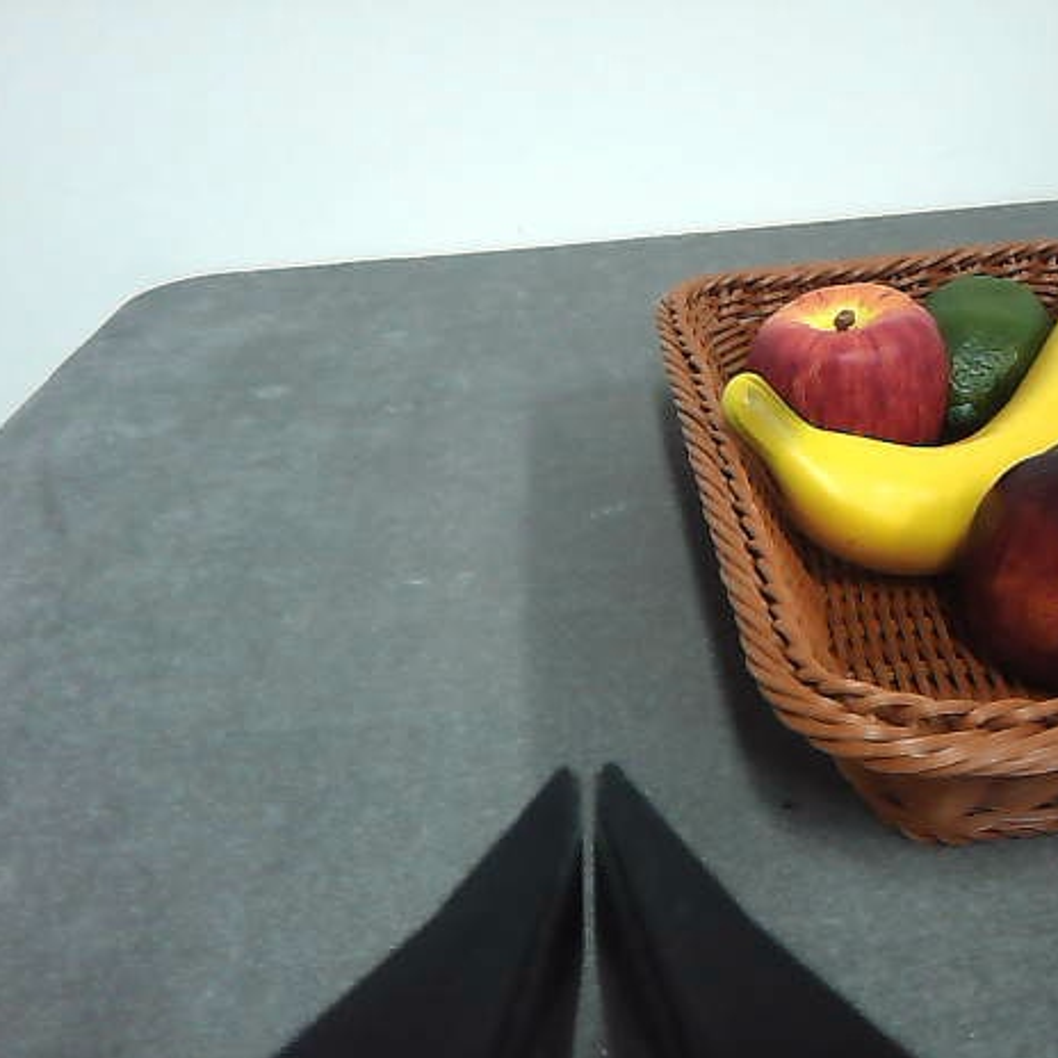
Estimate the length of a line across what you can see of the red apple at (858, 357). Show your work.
True span ≈ 6.6 cm
Edges: (754, 336), (947, 375)
Span in the image = √((947 - 754)² + (375 - 336)²) = 197 px
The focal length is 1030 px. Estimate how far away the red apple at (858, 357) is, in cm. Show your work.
Depth = focal length · true span / span in the image = 1030 · 6.6 / 197 = 34.5 cm
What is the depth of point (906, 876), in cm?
25.3
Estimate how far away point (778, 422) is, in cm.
31.3
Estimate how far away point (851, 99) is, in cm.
67.5
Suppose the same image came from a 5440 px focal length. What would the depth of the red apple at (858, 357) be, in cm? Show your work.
Depth = focal length · true span / span in the image = 5440 · 6.6 / 197 = 182.3 cm
